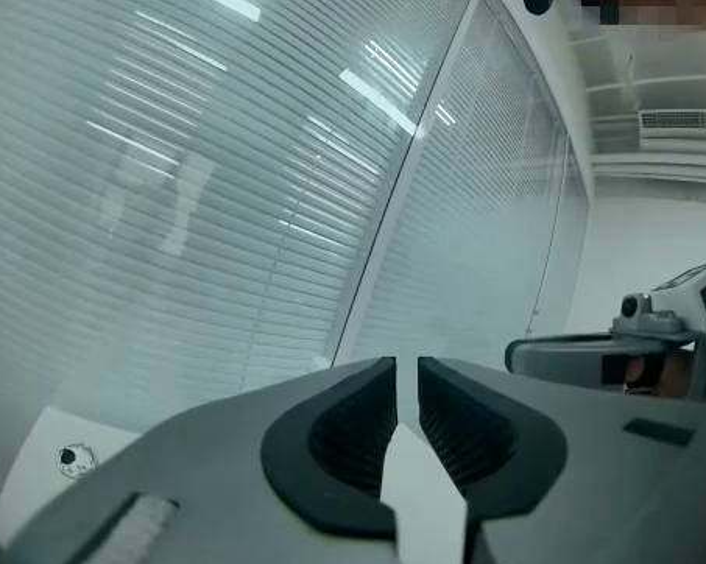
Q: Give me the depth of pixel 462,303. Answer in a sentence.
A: I'd say 26.0 in.
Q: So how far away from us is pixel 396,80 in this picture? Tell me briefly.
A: 15.5 in from the camera.
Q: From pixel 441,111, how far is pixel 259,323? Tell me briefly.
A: About 24.5 in, straight-line.
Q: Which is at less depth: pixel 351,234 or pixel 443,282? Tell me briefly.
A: pixel 351,234
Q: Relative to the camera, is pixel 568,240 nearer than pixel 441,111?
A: No.
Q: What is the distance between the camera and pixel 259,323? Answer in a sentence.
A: I'd estimate 16.4 in.
